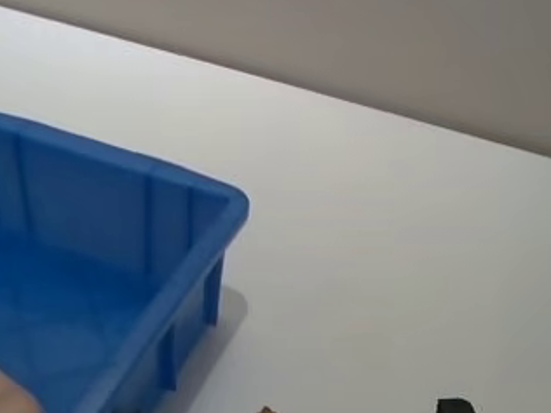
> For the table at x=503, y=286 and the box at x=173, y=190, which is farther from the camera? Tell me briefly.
The farther one is the table.
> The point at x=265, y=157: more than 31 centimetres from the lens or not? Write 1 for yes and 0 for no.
1
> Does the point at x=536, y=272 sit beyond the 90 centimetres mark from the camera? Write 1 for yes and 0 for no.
0
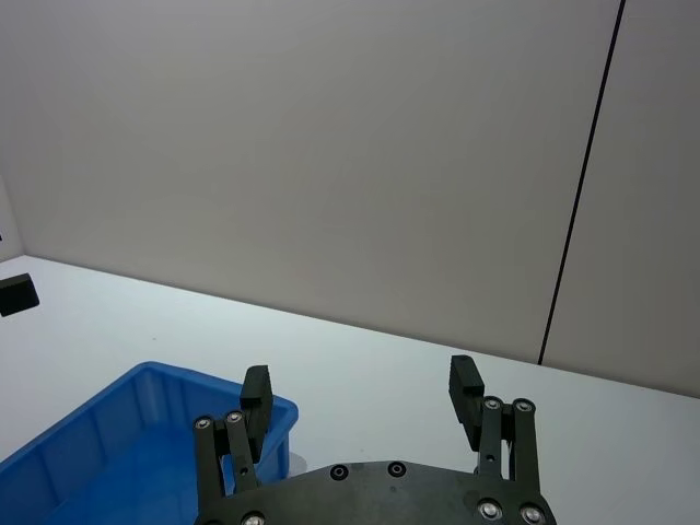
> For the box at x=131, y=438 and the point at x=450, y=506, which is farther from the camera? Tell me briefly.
The farther one is the box at x=131, y=438.
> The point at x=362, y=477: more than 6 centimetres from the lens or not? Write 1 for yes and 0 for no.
1
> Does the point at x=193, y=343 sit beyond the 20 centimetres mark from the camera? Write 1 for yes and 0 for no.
1
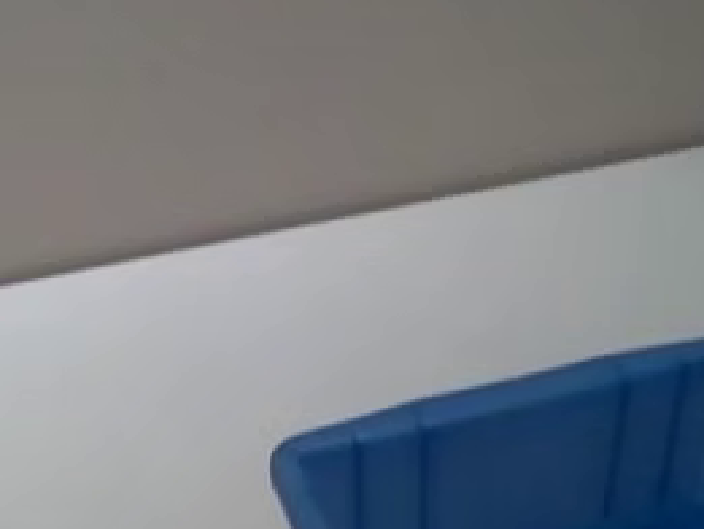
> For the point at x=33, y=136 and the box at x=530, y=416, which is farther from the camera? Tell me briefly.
The farther one is the point at x=33, y=136.
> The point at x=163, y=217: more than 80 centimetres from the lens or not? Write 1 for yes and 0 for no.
0
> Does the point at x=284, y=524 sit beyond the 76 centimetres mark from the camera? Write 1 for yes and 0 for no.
0
